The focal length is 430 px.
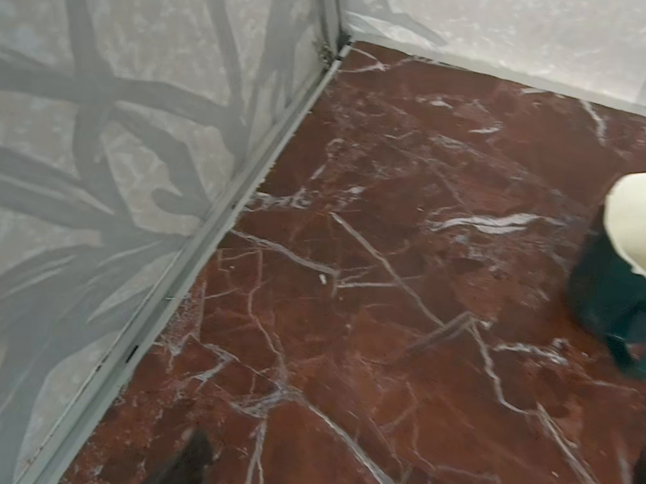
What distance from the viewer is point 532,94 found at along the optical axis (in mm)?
441

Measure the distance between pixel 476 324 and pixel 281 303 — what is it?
0.512ft

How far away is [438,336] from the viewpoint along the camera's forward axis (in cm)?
32.8

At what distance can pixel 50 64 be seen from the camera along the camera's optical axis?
312 mm

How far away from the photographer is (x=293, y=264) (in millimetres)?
382

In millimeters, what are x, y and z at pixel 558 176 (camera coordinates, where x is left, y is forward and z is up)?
(-230, 383, 60)

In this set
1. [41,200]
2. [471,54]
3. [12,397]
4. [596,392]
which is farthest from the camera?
[471,54]

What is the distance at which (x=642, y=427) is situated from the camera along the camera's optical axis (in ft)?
0.88

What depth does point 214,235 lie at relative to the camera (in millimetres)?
411

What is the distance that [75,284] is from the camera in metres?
0.38

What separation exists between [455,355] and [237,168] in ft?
1.01

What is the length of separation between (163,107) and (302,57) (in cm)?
21.3

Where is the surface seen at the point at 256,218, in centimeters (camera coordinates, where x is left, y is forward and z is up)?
(5.4, 41.2, 2.0)

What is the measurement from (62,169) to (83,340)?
133 millimetres

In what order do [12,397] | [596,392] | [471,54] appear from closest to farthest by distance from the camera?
[596,392]
[12,397]
[471,54]

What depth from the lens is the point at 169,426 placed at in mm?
334

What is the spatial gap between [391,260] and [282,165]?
0.483 feet

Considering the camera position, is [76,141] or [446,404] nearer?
[446,404]

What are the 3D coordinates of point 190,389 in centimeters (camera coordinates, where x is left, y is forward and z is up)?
(8.9, 34.3, -9.9)

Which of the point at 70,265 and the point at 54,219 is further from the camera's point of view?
the point at 70,265

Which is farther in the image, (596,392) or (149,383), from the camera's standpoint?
(149,383)

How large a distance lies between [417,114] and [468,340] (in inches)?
9.31

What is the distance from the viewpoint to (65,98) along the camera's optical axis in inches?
12.85
